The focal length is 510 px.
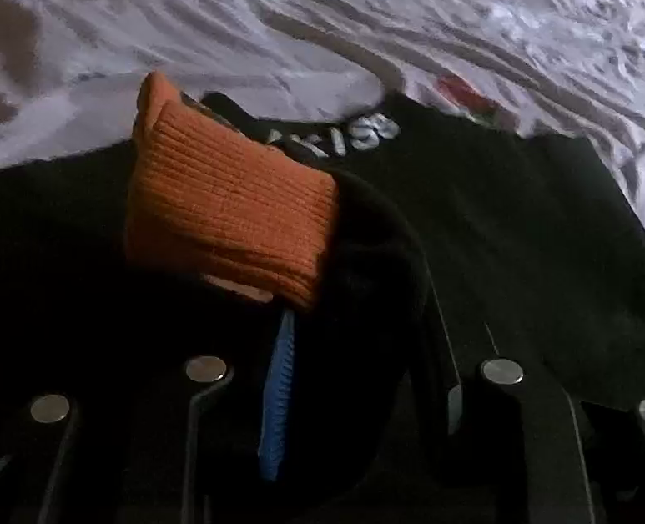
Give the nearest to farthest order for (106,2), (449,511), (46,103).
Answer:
(449,511), (46,103), (106,2)

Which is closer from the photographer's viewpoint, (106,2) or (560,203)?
(560,203)

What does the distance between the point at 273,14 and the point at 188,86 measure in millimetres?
165

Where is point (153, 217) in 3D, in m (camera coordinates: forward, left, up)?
(0.101, 0.034, 0.008)

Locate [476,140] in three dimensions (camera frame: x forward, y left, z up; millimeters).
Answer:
(330, -105, 80)

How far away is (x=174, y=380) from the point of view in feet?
0.274

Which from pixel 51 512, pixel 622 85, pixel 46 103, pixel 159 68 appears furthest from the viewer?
pixel 622 85

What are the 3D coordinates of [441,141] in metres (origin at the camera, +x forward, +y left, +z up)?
(0.326, -0.079, 0.078)

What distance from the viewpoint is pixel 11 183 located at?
0.247 m

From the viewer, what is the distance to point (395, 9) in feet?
1.596

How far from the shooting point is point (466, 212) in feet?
0.956

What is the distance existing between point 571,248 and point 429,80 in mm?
195

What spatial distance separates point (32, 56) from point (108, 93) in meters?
0.098

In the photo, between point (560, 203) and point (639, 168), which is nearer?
point (560, 203)

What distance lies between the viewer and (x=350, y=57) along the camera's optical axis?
40.4 cm

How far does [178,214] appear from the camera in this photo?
101mm

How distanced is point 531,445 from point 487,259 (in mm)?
216

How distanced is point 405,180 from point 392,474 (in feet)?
0.571

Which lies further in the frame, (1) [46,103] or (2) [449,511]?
(1) [46,103]

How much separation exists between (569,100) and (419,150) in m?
0.194

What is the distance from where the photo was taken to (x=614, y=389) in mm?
226

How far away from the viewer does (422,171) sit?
308 mm

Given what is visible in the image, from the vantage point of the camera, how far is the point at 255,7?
456 mm
